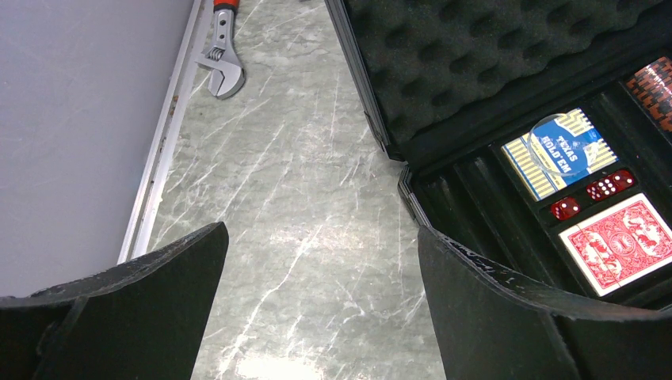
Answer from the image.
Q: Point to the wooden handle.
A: I can't spot any wooden handle.
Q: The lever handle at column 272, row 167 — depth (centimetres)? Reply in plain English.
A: This photo doesn't show any lever handle.
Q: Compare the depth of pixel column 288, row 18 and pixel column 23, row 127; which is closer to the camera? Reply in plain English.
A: That's pixel column 23, row 127.
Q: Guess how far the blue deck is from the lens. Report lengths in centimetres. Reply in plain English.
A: It's about 33.8 centimetres away.
